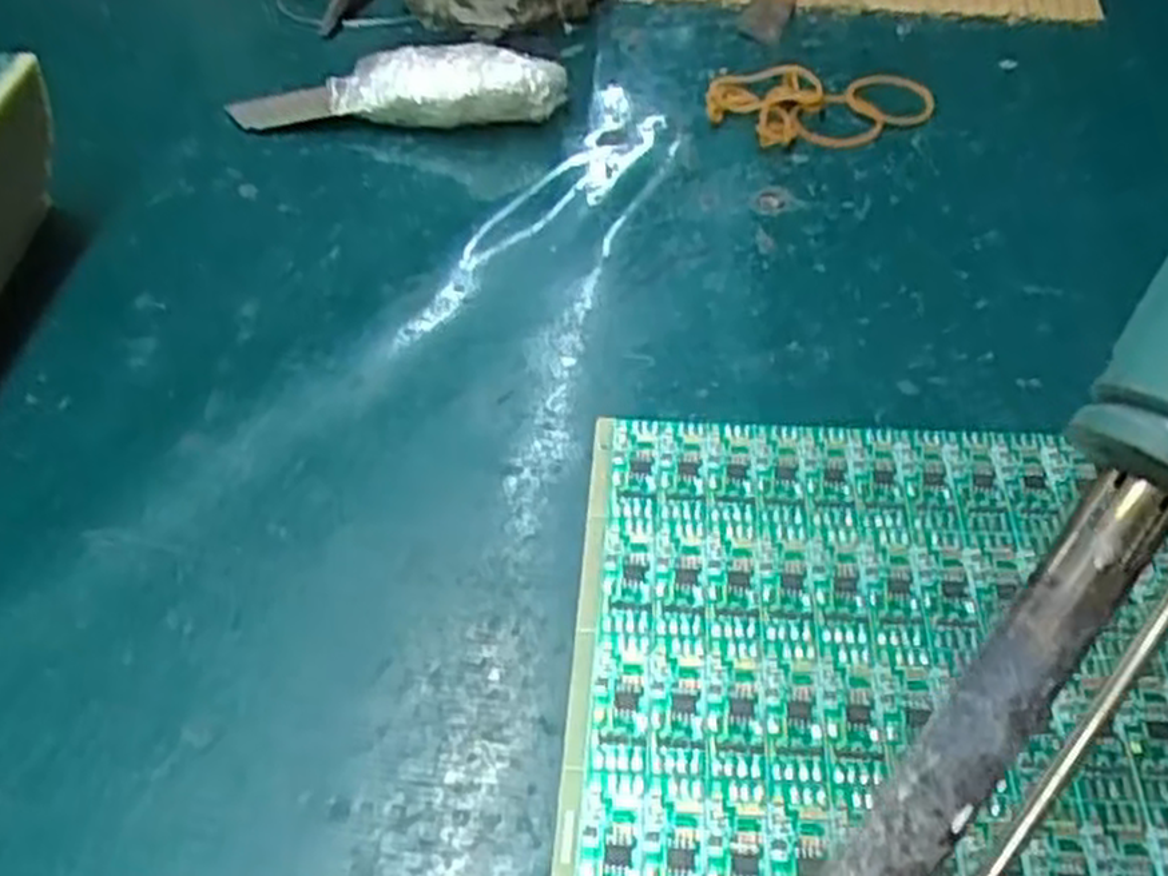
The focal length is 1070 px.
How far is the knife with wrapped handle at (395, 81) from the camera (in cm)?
37.2
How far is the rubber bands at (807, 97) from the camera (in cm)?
37.3
